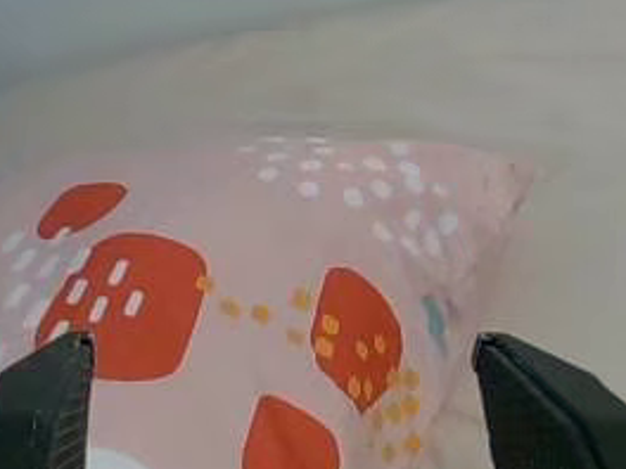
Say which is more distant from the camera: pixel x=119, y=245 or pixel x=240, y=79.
Pixel x=240, y=79.
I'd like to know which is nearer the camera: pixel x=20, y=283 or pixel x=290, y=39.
Pixel x=20, y=283.
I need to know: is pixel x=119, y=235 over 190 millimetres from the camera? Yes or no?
Yes.
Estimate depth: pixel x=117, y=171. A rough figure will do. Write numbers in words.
Four hundred ninety-seven millimetres.
